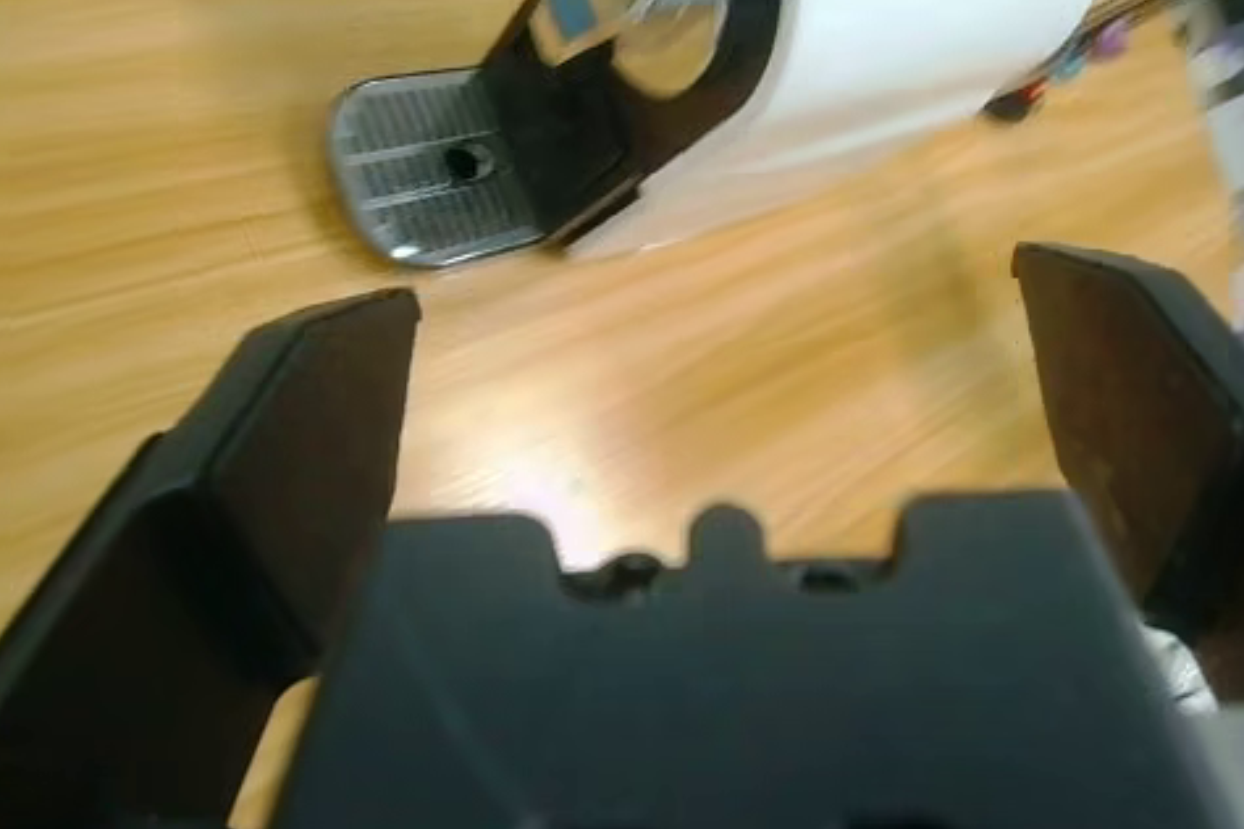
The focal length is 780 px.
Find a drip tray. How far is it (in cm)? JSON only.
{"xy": [423, 161], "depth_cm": 33.4}
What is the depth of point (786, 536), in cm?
44.9
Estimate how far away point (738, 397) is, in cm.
44.5
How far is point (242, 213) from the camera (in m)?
0.31
